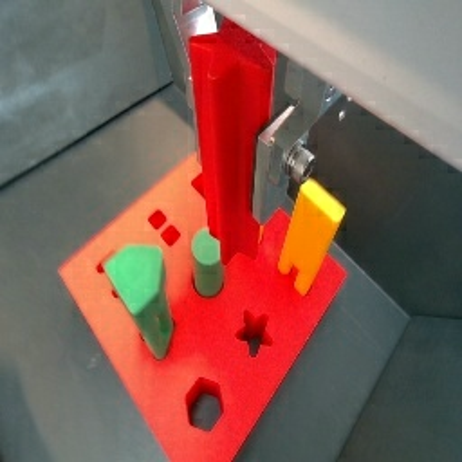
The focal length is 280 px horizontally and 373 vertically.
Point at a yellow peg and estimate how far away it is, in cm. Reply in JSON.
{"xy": [316, 217], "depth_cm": 24.0}
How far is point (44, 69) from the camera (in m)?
0.435
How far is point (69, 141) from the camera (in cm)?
45.6
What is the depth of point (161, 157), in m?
0.457
